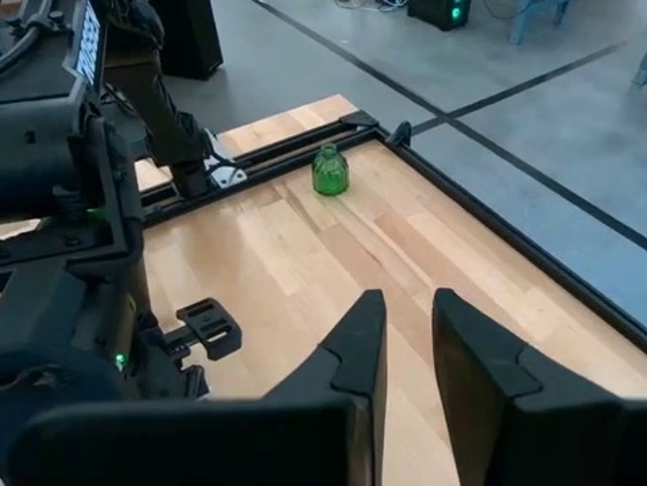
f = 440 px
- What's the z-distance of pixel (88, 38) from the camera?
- approx. 11.4 in
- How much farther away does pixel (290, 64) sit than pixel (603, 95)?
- approx. 17.9 in
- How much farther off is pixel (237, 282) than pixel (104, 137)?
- approx. 16.7 in
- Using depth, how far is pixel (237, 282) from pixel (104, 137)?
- approx. 17.2 in
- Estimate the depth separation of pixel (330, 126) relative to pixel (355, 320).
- approx. 31.9 in
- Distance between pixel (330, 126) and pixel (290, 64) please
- approx. 96.9 in
